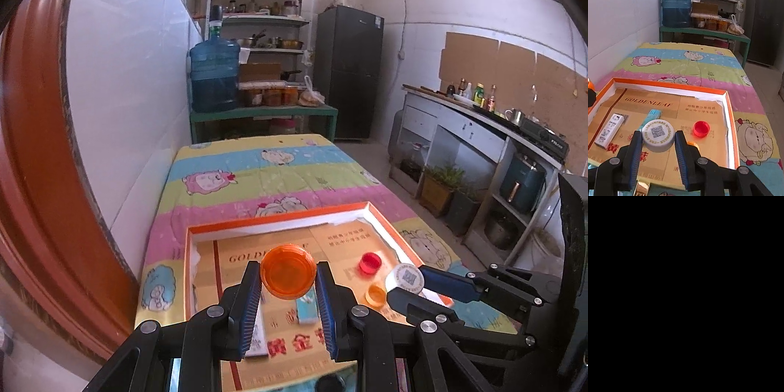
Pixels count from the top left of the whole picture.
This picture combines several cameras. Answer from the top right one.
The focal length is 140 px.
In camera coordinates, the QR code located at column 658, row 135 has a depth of 115 millimeters.
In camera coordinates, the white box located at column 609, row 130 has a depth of 222 millimeters.
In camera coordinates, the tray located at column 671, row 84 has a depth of 332 millimeters.
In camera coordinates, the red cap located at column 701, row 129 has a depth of 260 millimeters.
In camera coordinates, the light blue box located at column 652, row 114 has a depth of 265 millimeters.
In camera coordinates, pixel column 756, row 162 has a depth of 221 millimeters.
